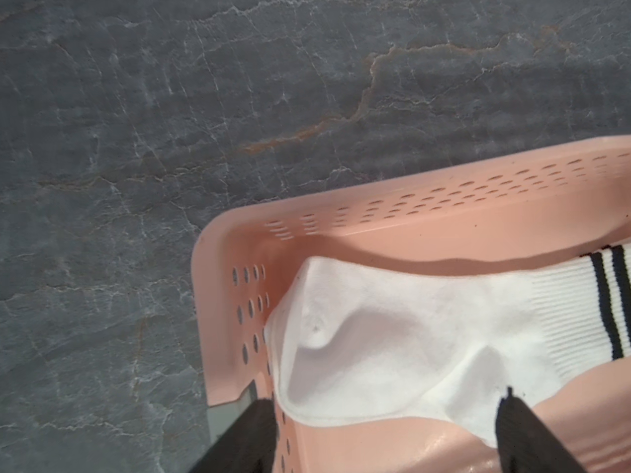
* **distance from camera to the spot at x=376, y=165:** 22.1 cm
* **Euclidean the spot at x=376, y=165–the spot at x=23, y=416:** 23.7 cm
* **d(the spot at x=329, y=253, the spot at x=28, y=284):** 16.7 cm
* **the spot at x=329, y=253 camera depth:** 21.4 cm
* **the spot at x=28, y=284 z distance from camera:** 22.2 cm
